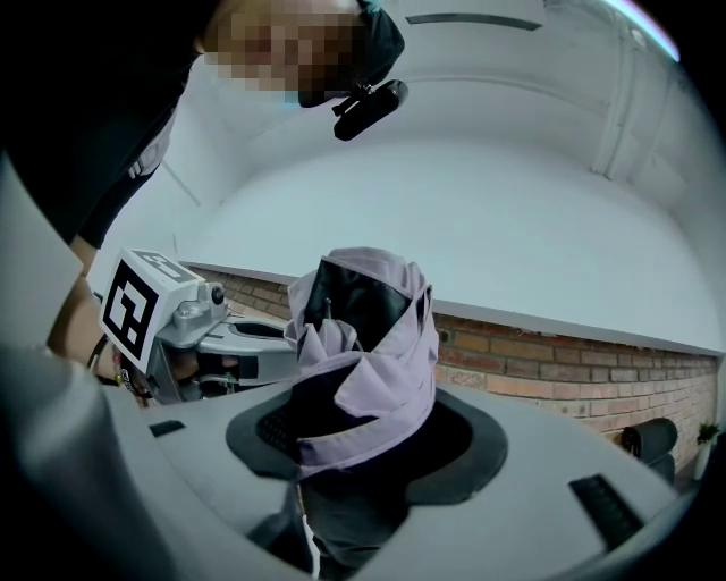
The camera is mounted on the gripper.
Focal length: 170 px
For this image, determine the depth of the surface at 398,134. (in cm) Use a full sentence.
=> In this image, the depth of the surface at 398,134 is roughly 121 cm.
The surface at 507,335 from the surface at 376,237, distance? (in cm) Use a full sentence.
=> In the real scene, the surface at 507,335 and the surface at 376,237 are separated by 56 cm, point to point.
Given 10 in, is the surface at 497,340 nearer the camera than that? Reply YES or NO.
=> NO.
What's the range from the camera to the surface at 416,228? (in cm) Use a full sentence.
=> The surface at 416,228 has a depth from the camera of 58 cm.
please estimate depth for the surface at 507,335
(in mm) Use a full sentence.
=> The z-distance from the camera to the surface at 507,335 is 450 mm.
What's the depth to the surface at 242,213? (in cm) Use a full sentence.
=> In camera coordinates, the surface at 242,213 has a depth of 119 cm.
